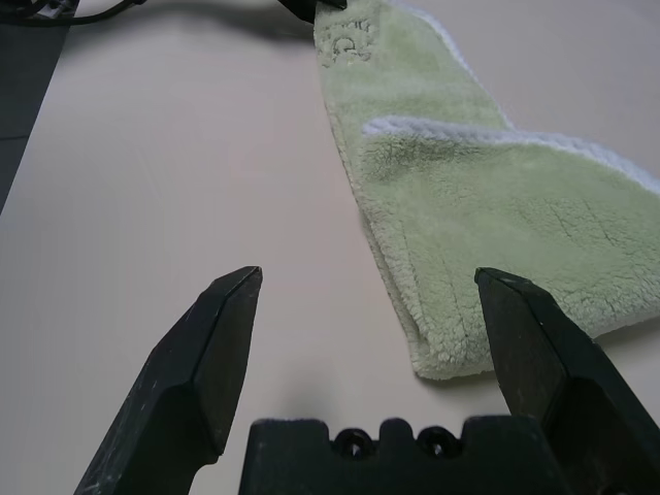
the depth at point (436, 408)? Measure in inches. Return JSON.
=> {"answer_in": 6.7}
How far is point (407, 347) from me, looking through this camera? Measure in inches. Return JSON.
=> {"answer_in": 7.3}
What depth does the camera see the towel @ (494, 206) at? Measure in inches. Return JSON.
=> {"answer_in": 8.3}
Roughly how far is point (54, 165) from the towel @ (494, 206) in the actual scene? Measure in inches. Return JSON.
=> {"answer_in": 9.7}
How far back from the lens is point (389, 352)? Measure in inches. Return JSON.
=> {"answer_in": 7.2}
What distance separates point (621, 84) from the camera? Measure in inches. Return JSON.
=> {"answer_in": 14.0}
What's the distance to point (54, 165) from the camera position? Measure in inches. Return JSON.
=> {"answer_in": 9.1}
